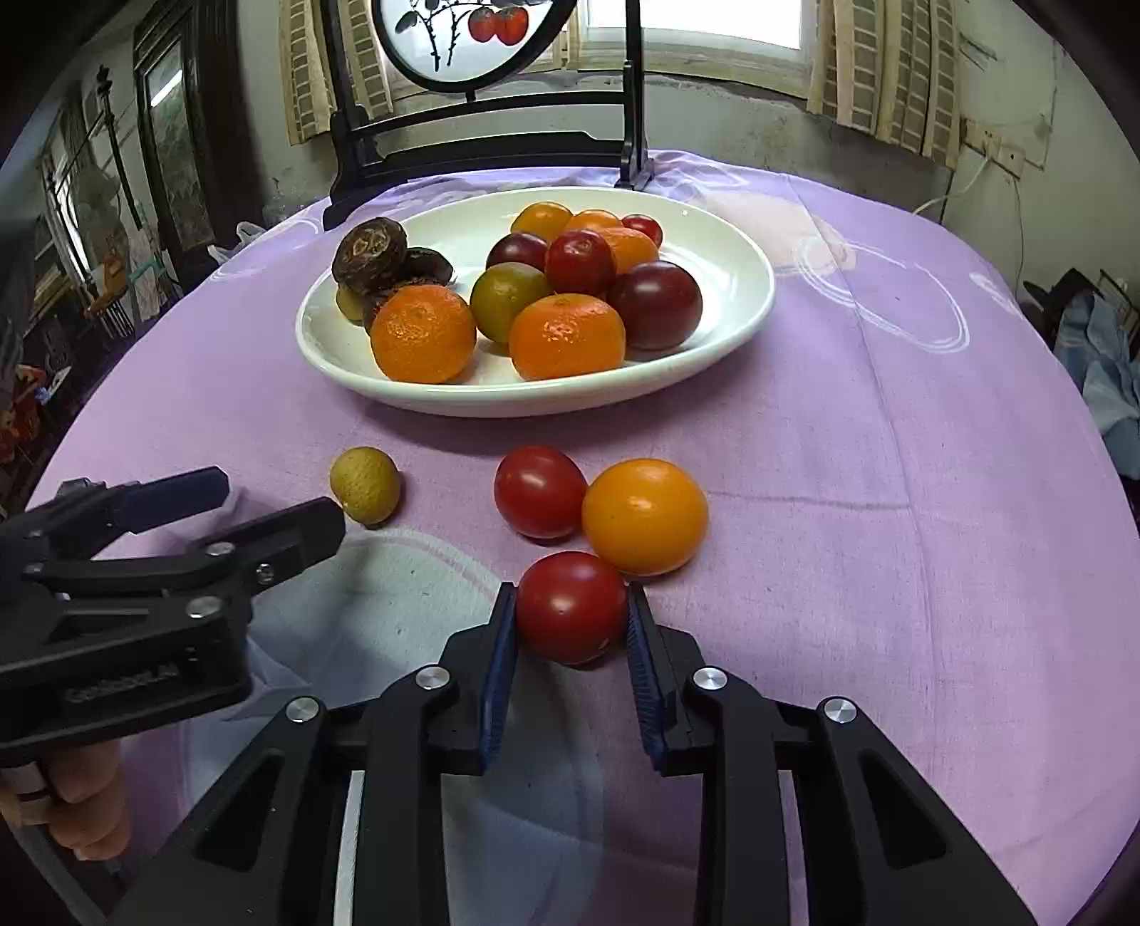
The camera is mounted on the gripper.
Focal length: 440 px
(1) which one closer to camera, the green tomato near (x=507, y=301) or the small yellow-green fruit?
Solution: small yellow-green fruit
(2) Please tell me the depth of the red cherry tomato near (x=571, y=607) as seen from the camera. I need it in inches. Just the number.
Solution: 4.1
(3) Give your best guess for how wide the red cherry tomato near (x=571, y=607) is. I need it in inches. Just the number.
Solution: 1.1
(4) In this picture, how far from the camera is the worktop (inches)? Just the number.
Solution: 5.6
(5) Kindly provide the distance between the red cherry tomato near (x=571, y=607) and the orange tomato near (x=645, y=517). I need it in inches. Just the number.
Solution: 1.2
